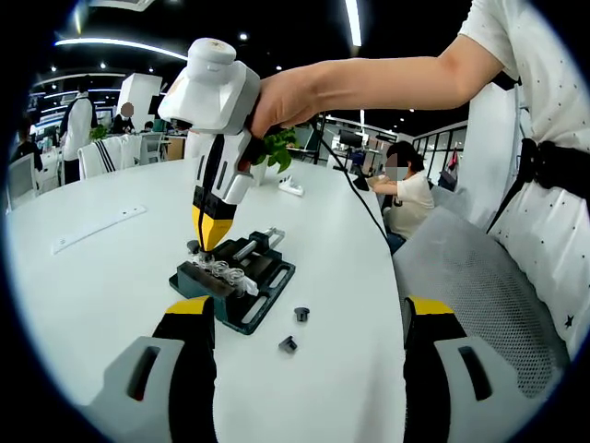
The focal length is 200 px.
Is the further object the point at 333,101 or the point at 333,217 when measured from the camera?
the point at 333,217

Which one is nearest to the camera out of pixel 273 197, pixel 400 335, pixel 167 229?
pixel 400 335

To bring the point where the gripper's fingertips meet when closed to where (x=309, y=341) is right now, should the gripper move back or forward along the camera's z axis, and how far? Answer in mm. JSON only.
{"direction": "forward", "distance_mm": 73}

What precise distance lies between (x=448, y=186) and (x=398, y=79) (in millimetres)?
2449

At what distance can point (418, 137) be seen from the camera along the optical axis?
4.852 meters

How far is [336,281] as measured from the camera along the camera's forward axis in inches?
11.90

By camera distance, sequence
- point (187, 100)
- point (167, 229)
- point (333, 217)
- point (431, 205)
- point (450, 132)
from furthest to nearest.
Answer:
1. point (450, 132)
2. point (431, 205)
3. point (333, 217)
4. point (167, 229)
5. point (187, 100)

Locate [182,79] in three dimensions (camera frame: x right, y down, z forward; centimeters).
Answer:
(-9.1, -10.1, 9.6)

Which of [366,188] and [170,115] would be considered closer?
[170,115]

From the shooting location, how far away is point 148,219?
0.336 meters

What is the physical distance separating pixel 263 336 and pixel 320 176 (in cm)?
113.7

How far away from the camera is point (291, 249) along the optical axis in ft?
1.209

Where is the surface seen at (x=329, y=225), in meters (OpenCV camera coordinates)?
(0.068, 0.024, 0.524)

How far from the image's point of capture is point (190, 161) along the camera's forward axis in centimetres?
100.3

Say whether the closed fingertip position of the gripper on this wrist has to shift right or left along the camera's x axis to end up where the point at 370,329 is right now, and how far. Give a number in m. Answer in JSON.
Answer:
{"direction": "right", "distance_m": 0.083}

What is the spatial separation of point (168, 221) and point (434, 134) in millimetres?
5490

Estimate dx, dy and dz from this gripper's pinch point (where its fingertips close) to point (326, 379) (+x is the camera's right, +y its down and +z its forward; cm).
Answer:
(1.9, 10.4, 2.7)

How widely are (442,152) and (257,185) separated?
14.559 ft

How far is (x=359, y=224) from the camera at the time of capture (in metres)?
0.580

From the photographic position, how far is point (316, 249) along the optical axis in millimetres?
390

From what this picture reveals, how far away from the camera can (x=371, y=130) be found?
5336 millimetres

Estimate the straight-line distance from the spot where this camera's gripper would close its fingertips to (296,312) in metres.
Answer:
0.119

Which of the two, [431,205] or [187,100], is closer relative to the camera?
[187,100]

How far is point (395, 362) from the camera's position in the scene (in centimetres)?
16.5

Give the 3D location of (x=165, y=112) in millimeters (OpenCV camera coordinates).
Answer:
(-111, -83, 109)

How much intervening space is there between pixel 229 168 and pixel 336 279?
0.790ft

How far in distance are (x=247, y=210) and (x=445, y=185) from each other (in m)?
2.432
